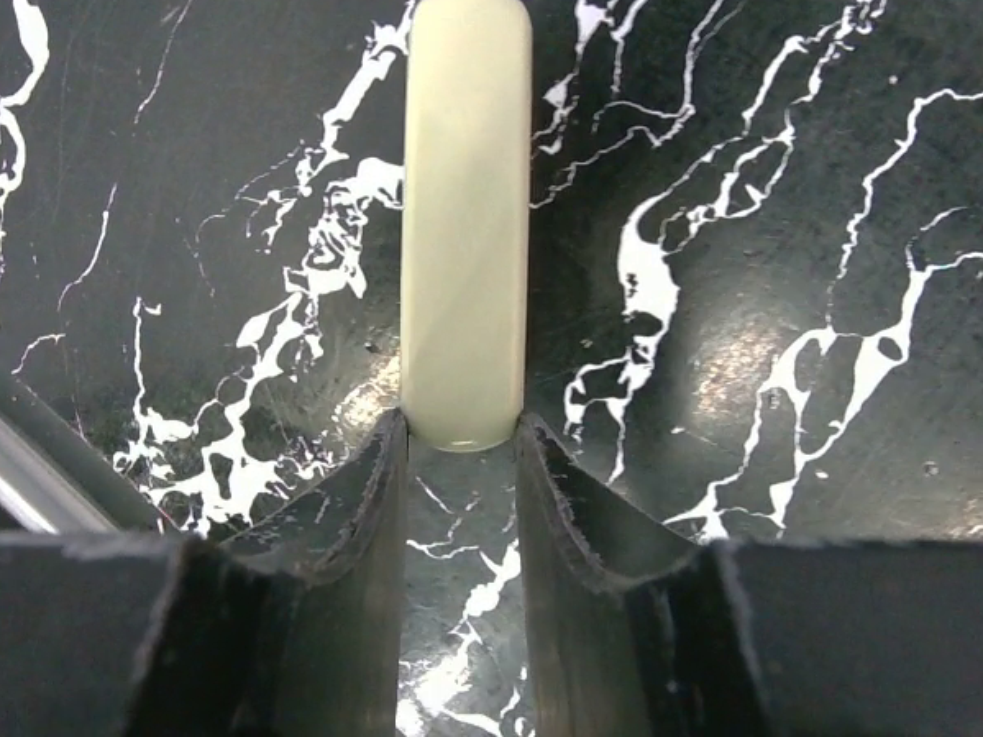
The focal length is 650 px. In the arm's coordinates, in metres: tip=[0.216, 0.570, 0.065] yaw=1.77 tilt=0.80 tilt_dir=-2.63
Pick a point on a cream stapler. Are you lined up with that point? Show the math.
Cream stapler: at (465, 212)
Going straight down, the gripper lands at: (466, 433)
Error right in the image ≈ 0.002 m
Error up in the image ≈ 0.050 m
Image right, in the arm's axes = (cos(yaw), sin(yaw)) = (cos(1.77), sin(1.77)) = (-0.198, 0.980)
Image up, in the arm's axes = (-sin(yaw), cos(yaw)) = (-0.980, -0.198)
Move = error right × image right + error up × image up = 0.002 × (-0.198, 0.980) + 0.050 × (-0.980, -0.198) = (-0.049, -0.008) m
Target = tip + move = (0.216, 0.570) + (-0.049, -0.008) = (0.167, 0.562) m
Length of the move = √((-0.049)² + (-0.008)²) = 0.050 m
Lined up (within 0.02 m)? 0.050 ≥ 0.02, so no
